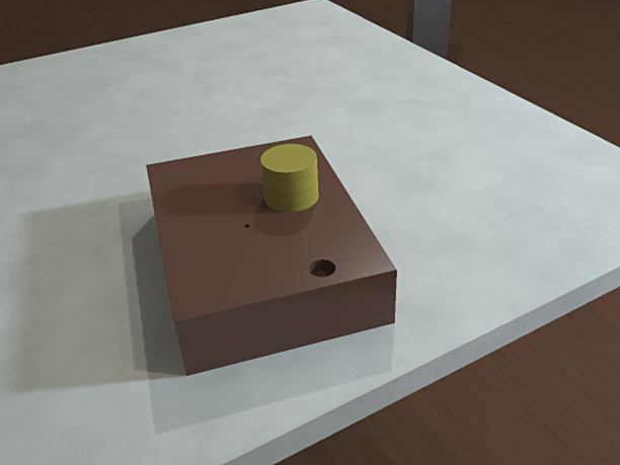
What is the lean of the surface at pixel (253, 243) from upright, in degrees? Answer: About 90°
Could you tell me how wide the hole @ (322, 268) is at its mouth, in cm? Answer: About 2.0 cm
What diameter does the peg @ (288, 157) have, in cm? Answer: About 4.5 cm
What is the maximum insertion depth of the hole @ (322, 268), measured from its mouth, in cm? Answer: About 1.0 cm
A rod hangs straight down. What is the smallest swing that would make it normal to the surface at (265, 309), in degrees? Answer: About 90°
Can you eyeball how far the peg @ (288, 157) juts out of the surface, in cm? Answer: About 3.8 cm
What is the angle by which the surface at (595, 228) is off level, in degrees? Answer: About 0°
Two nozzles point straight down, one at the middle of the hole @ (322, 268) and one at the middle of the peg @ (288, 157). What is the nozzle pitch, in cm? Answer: About 9.8 cm
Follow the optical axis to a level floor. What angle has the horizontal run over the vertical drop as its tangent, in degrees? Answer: About 53°
